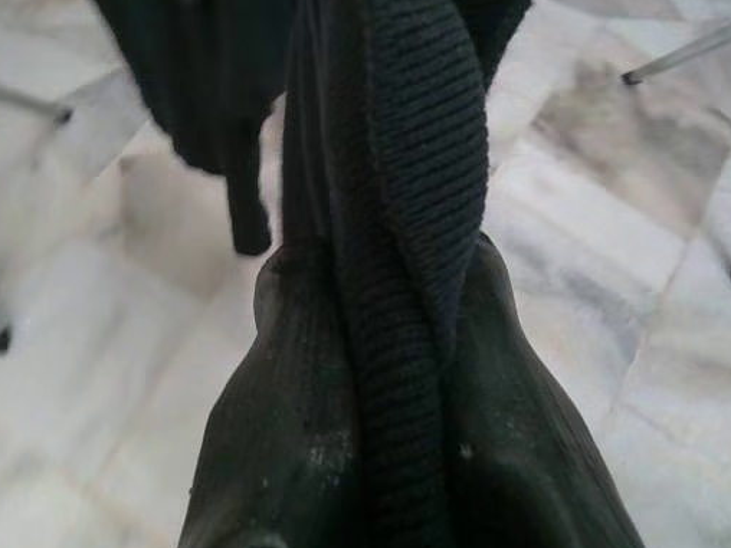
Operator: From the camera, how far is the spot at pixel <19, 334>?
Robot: 802 mm
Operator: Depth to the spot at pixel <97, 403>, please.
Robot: 756 mm
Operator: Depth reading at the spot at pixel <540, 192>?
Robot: 926 mm
